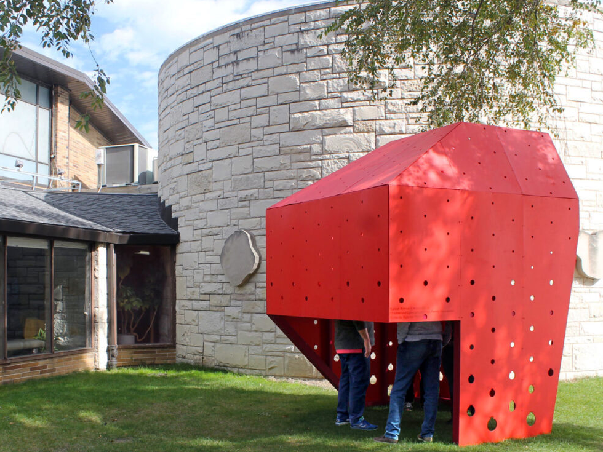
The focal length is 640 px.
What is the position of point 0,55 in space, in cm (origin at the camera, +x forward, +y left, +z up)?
(1590, 768, 437)

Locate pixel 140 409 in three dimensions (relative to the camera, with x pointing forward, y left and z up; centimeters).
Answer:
(737, 188, -215)

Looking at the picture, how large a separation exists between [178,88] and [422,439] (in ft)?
26.4

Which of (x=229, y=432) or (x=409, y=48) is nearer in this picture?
(x=229, y=432)

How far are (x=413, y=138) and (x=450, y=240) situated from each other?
158 centimetres

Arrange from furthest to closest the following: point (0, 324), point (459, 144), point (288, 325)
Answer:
point (0, 324), point (288, 325), point (459, 144)

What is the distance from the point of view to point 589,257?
969 centimetres

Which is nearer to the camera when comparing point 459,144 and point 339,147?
point 459,144

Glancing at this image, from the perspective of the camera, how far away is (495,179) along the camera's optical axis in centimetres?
579

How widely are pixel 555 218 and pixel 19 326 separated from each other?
7658 millimetres

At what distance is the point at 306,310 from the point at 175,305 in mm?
5923

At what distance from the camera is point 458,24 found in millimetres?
7921

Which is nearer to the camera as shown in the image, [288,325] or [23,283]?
[288,325]

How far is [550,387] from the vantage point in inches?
233

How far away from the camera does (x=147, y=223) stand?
11860 millimetres

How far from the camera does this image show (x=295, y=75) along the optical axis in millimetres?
9960

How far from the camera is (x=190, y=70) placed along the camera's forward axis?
1124cm

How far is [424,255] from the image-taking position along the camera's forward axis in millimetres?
5263

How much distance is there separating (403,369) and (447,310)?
74 cm

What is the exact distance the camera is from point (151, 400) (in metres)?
7.92

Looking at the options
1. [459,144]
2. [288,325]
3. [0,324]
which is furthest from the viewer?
[0,324]

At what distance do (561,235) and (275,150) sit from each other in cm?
504

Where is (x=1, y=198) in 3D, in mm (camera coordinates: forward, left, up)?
(10367, 4994, 461)
